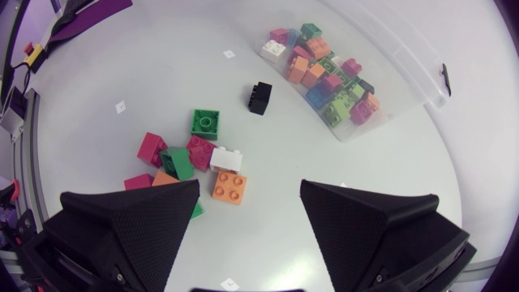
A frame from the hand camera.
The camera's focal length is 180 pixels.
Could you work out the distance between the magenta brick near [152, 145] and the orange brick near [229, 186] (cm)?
9.7 centimeters

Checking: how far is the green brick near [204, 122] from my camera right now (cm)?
22.3 centimeters

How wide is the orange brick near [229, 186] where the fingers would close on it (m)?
0.030 meters

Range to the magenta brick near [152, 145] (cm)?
18.2 centimeters

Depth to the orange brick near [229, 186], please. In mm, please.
191 millimeters

